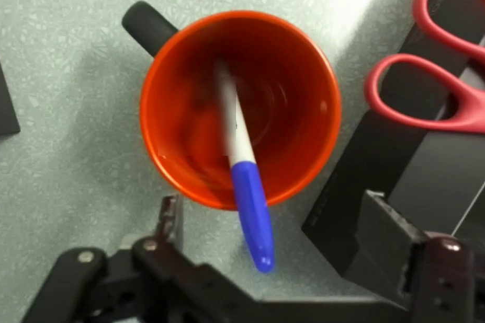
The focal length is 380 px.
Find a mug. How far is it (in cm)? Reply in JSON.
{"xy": [275, 60], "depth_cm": 20.2}
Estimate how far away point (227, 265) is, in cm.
27.5
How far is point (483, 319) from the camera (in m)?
0.116
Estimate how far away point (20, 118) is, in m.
0.256
